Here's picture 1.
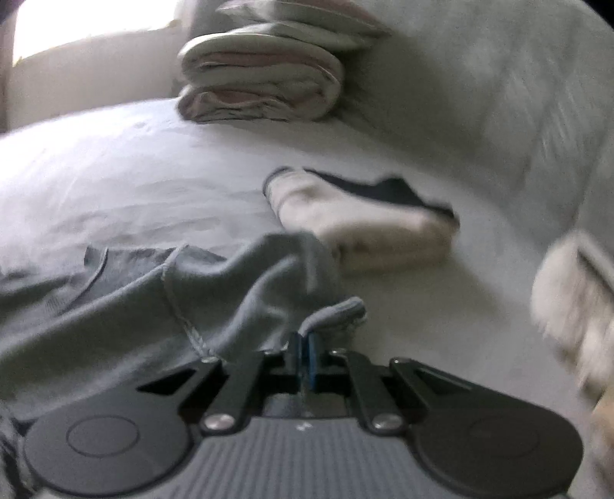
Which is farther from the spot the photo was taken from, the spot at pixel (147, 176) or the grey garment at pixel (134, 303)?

the spot at pixel (147, 176)

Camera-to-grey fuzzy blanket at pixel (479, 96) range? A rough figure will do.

18in

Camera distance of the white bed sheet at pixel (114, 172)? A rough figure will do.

15in

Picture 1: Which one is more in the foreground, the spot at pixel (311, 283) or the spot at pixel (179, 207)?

the spot at pixel (311, 283)

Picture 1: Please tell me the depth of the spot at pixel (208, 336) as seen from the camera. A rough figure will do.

7in

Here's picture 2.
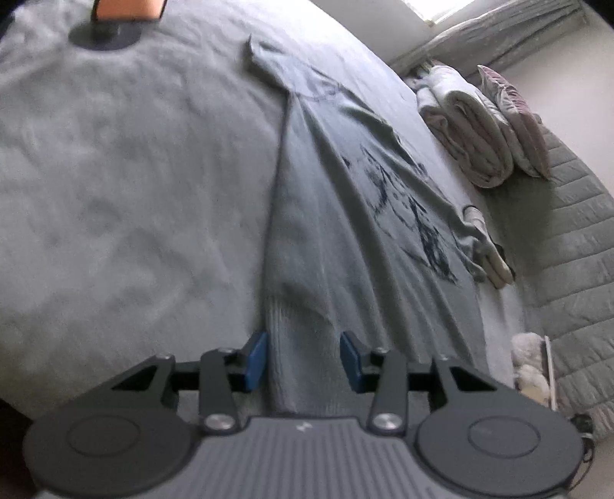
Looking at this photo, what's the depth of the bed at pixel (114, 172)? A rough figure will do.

5in

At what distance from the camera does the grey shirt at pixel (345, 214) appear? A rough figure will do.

10in

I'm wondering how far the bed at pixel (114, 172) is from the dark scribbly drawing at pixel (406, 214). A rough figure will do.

13in

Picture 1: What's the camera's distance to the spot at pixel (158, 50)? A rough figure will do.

53in

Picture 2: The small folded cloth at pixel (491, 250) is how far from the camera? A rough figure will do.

22in

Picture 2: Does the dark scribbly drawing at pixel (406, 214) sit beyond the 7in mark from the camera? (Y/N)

Y

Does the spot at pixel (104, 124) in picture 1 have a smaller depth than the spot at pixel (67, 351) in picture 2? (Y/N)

N

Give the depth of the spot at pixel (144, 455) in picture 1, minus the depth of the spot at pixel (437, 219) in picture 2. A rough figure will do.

-17in

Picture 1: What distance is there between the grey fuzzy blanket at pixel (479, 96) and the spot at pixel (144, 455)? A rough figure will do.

29in

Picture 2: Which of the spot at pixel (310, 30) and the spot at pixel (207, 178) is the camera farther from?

the spot at pixel (310, 30)

